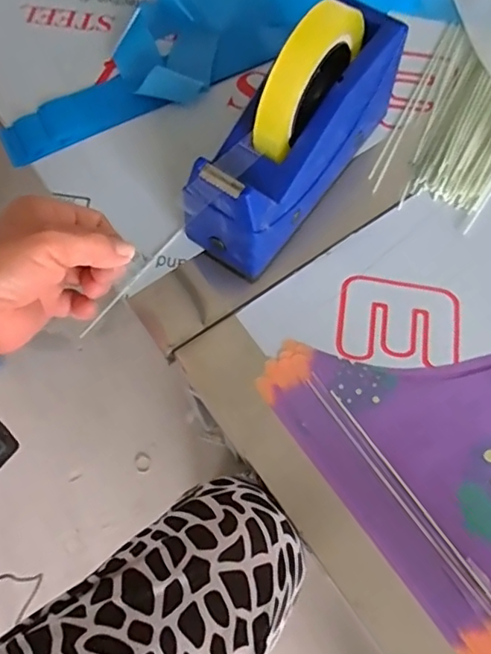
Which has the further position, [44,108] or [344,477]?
[44,108]

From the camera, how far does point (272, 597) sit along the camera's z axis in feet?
1.10

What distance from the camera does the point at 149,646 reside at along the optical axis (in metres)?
0.30

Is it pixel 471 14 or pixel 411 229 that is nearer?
pixel 411 229

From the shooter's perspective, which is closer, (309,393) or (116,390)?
(309,393)

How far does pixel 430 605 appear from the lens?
1.189ft

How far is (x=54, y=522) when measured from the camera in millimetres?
867

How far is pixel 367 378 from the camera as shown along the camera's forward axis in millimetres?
408

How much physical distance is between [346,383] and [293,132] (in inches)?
7.30

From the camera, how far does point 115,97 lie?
19.48 inches

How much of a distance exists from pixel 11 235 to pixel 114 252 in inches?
2.20

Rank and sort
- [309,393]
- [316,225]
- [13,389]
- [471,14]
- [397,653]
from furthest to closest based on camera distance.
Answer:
1. [13,389]
2. [397,653]
3. [471,14]
4. [316,225]
5. [309,393]

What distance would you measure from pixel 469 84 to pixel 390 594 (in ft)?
1.75

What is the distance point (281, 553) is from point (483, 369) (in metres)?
0.20

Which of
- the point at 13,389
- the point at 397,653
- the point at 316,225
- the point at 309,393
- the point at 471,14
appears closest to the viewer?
the point at 309,393

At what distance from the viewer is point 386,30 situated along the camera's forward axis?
40.3 centimetres

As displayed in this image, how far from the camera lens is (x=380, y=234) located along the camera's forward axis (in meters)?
0.45

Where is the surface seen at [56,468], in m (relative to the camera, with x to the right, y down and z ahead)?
(-0.302, 0.226, 0.874)

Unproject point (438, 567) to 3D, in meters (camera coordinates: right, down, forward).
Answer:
(0.128, 0.160, 0.366)

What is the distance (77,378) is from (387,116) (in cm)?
62.8

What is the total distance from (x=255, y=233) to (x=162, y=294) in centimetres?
9.9

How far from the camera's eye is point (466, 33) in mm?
524

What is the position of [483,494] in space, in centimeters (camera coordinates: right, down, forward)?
(16.5, 11.5, 38.0)
